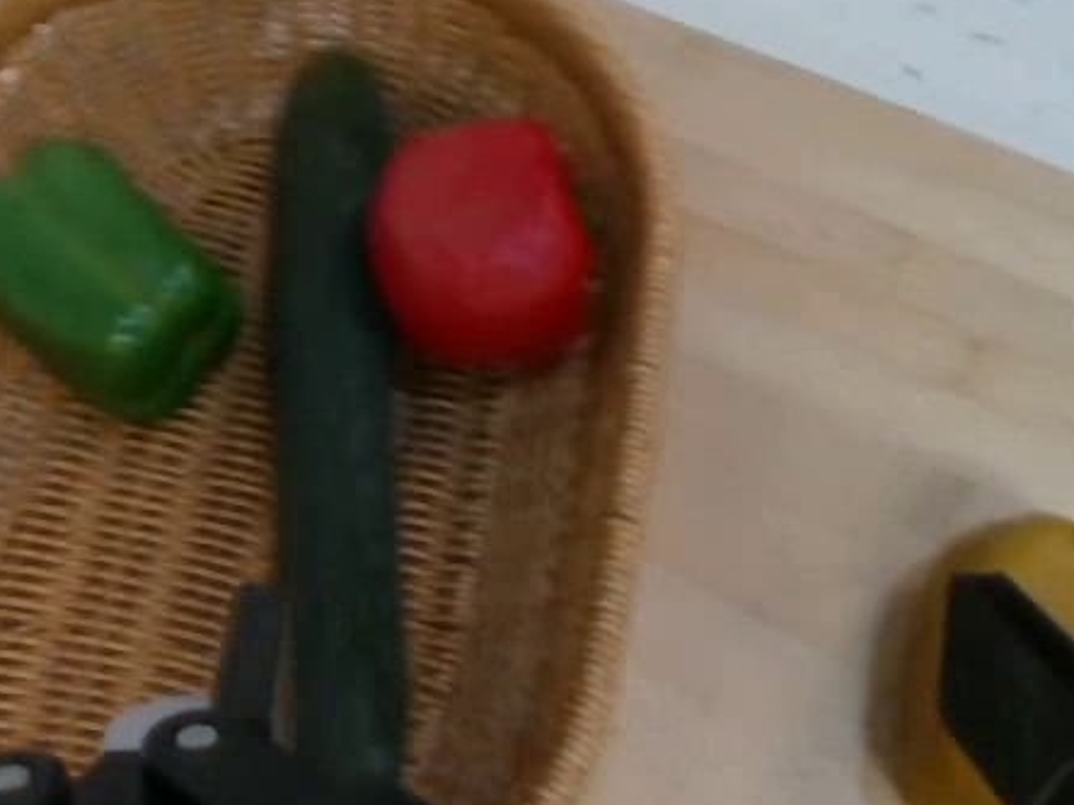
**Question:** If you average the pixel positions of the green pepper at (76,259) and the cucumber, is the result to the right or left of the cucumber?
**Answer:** left

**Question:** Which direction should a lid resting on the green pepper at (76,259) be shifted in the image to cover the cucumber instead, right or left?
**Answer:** right

